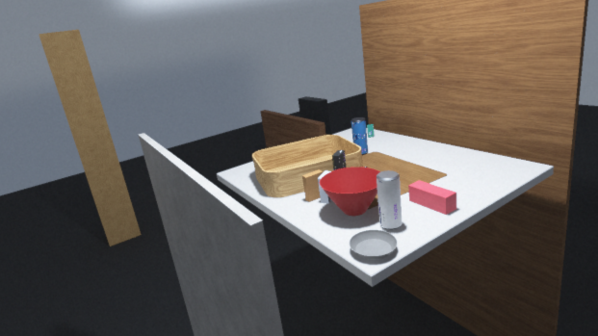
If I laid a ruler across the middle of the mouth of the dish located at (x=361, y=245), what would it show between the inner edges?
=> About 0.101 m
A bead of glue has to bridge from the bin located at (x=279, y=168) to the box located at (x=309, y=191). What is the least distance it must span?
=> About 0.042 m
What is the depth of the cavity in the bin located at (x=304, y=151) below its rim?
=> About 0.080 m
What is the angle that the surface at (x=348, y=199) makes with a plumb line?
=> About 29°
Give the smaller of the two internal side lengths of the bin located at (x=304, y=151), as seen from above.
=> About 0.245 m
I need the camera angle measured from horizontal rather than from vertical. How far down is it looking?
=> About 21°
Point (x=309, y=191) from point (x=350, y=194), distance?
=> About 0.201 m
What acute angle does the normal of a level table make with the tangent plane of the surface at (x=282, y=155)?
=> About 0°
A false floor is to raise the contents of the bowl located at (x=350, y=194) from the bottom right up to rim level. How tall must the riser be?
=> About 0.085 m
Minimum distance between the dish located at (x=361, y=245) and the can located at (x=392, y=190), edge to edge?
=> About 0.035 m
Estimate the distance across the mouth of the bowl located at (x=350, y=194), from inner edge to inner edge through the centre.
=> About 0.166 m
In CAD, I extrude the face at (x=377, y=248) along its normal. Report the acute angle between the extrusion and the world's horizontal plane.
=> About 90°
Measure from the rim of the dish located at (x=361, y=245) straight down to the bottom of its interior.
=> About 0.016 m
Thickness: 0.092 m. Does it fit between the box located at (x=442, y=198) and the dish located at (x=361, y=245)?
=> Yes
